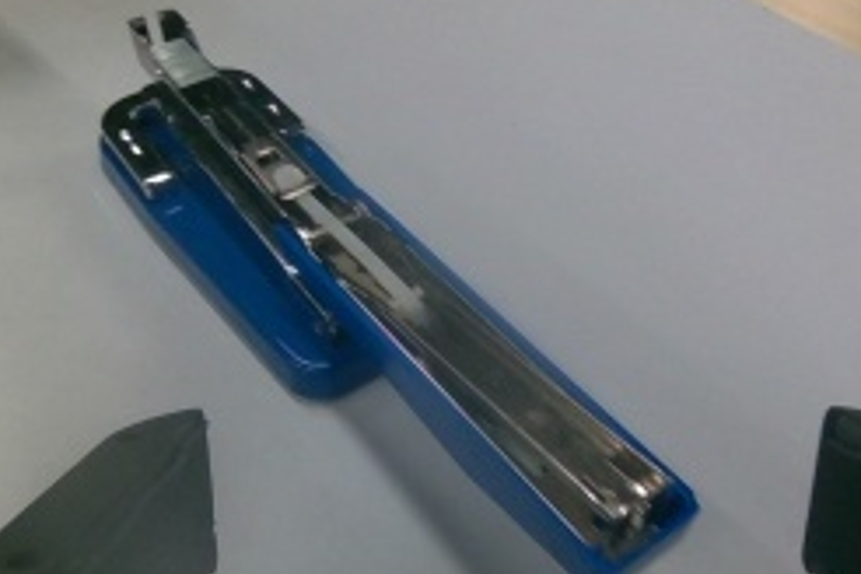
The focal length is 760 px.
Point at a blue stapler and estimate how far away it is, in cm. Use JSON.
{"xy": [344, 306], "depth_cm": 16.9}
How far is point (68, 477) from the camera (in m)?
0.08
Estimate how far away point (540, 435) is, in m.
0.14
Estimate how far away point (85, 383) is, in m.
0.19
